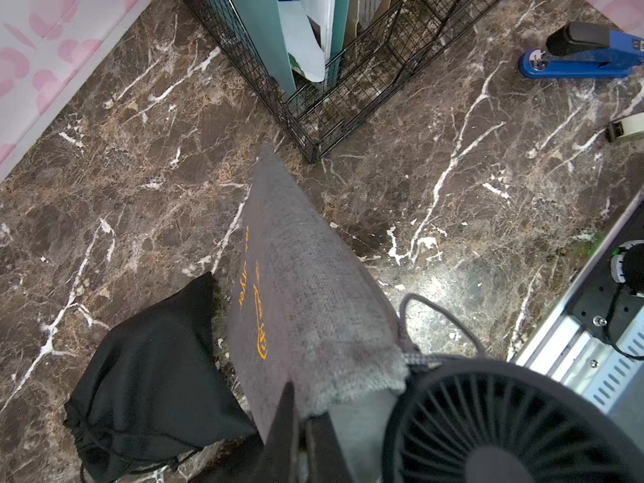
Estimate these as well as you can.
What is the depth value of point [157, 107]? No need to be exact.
37 cm.

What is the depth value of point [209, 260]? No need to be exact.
36 cm.

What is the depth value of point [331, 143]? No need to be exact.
39 cm.

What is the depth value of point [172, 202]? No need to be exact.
36 cm.

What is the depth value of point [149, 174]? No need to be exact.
36 cm.

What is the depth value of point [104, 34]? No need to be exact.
37 cm.

